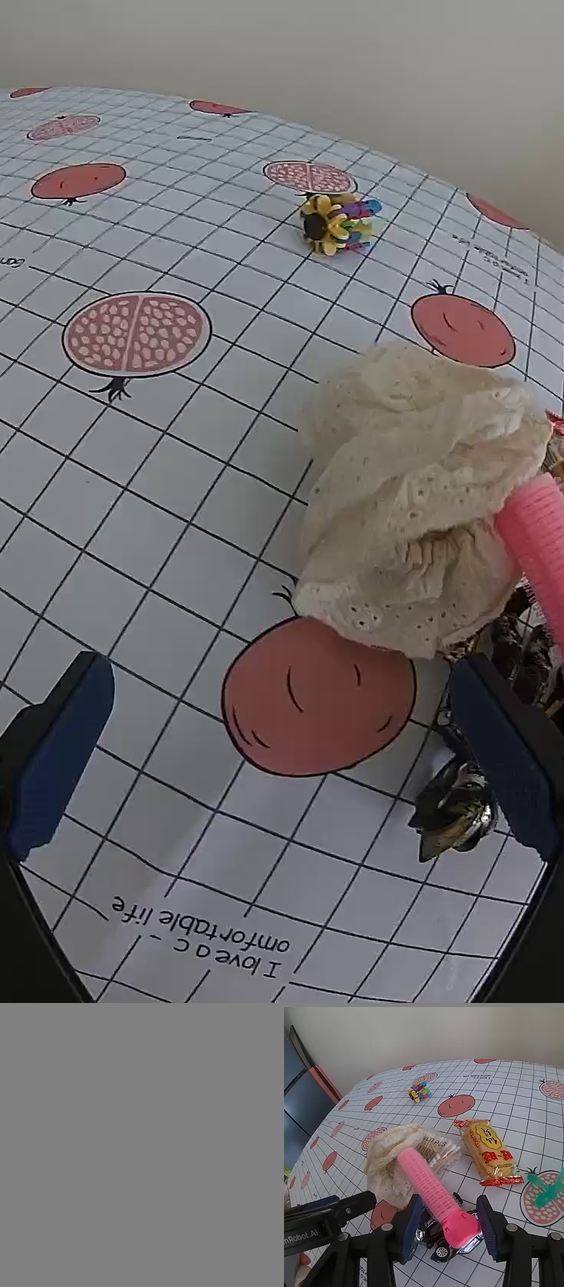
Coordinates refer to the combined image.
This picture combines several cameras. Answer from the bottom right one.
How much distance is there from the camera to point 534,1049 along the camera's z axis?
11.38 inches

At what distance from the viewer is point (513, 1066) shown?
11.30 inches

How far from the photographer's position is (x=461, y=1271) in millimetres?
118

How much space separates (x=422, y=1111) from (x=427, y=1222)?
21.9 cm

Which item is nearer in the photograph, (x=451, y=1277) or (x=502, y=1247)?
(x=502, y=1247)

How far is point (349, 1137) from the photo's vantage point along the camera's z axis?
39.1cm

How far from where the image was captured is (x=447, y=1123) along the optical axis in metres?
0.254

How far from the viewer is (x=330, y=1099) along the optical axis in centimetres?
136.7

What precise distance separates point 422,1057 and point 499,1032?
0.333m

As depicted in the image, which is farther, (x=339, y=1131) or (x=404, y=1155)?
(x=339, y=1131)

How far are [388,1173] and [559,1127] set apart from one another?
247 mm

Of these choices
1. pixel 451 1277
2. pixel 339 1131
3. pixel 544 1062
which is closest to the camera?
pixel 451 1277

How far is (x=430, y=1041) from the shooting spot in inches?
18.80

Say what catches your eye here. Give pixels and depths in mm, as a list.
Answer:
- pink roller [435, 1194]: 121 mm

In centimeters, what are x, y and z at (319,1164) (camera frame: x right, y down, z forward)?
(-33.2, 4.8, 40.3)

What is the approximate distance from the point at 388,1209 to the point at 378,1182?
44 mm

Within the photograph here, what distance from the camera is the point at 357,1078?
38.76 inches

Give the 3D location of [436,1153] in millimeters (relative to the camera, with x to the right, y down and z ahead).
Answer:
(16, 8, 190)
